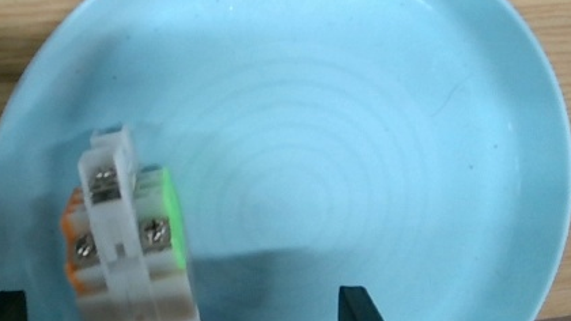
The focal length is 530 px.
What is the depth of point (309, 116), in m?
0.171
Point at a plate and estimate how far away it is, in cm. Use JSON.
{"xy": [365, 108], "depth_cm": 17.2}
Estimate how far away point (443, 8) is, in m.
0.161
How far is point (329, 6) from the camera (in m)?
0.160
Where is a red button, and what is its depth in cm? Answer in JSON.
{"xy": [127, 267], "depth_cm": 14.0}
